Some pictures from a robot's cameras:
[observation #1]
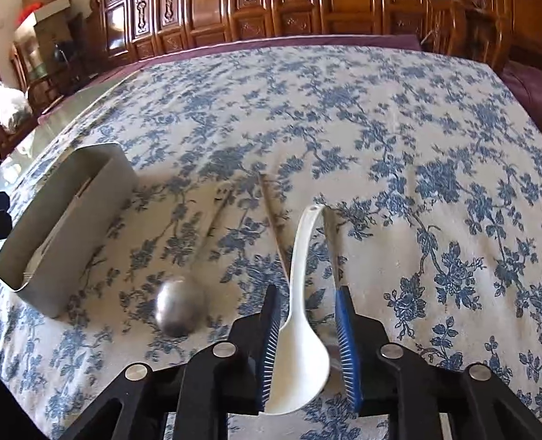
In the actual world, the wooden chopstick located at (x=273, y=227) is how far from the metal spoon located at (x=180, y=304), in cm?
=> ~10.1 centimeters
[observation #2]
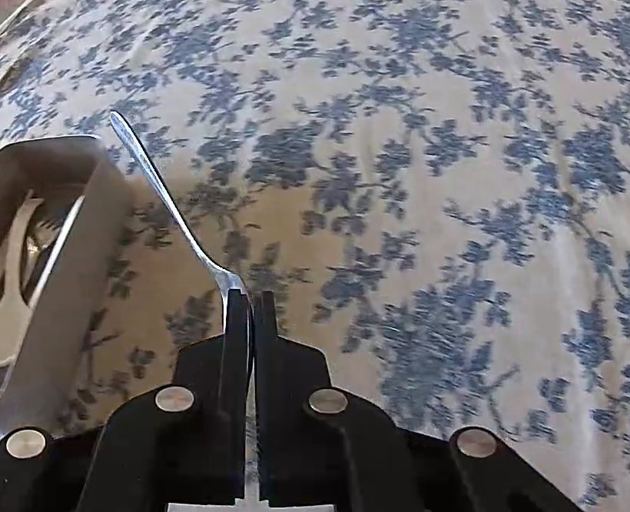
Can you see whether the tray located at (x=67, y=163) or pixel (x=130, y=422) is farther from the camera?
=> the tray located at (x=67, y=163)
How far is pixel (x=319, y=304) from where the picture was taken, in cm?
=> ~26.9 centimeters
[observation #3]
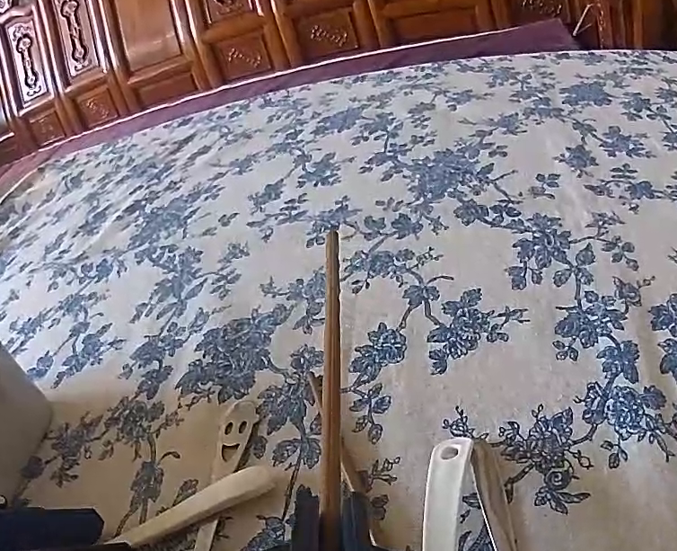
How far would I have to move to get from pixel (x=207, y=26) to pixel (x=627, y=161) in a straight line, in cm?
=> ~120.3 centimeters
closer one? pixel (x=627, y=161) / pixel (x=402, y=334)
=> pixel (x=402, y=334)
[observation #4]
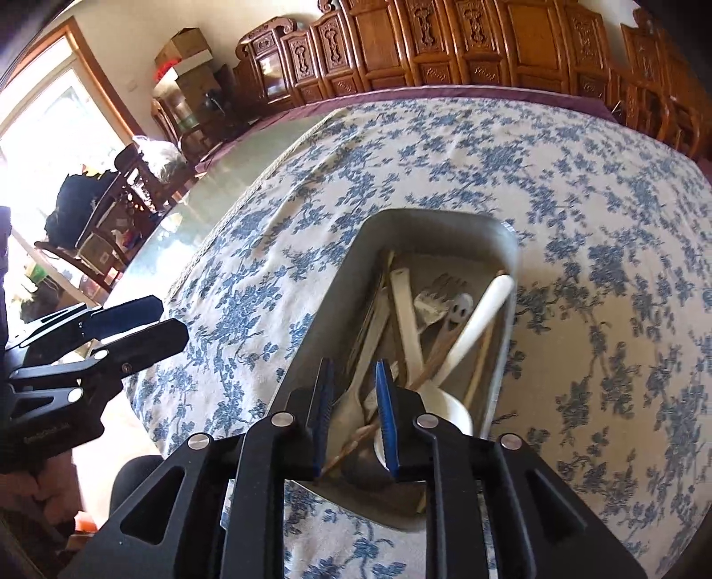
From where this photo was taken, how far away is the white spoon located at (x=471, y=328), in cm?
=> ~16.2 centimeters
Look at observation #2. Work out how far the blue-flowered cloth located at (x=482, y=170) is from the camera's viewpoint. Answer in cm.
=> ~30.4 centimeters
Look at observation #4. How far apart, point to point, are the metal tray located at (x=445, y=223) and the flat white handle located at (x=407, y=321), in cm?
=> ~8.7 centimeters
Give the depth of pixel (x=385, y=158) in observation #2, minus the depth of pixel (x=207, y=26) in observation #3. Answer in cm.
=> -95.5 centimeters
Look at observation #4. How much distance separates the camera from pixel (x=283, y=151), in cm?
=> ~53.8 centimeters
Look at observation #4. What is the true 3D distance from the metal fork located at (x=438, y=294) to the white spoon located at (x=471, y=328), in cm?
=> ~4.8 centimeters
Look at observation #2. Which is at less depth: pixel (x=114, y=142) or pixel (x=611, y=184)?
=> pixel (x=611, y=184)
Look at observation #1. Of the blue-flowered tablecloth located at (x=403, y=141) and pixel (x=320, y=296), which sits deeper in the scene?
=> the blue-flowered tablecloth located at (x=403, y=141)
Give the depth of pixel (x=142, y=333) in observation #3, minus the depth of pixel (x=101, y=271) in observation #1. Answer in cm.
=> 6.8 centimeters
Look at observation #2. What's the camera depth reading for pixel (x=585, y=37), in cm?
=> ~37.0 centimeters
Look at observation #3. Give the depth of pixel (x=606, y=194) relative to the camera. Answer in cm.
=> ~31.3 centimeters
